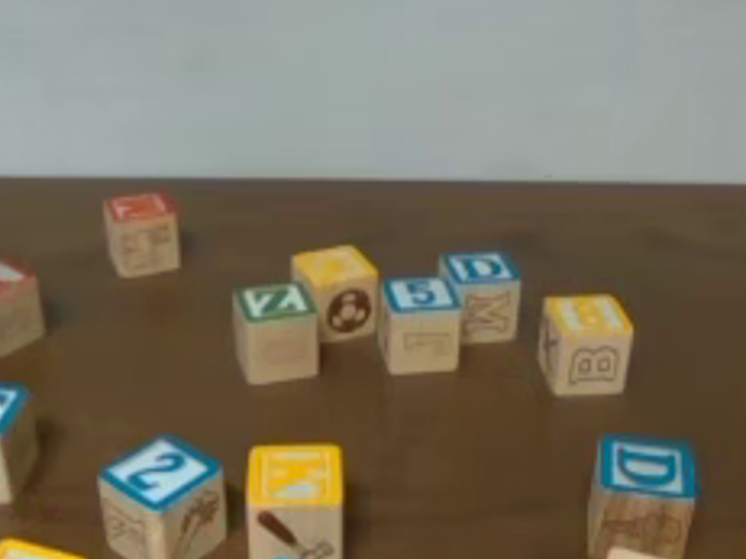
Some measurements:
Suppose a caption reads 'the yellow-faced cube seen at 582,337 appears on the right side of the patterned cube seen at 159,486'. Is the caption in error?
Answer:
no
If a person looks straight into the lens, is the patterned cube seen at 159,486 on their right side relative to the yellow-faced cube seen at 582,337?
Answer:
yes
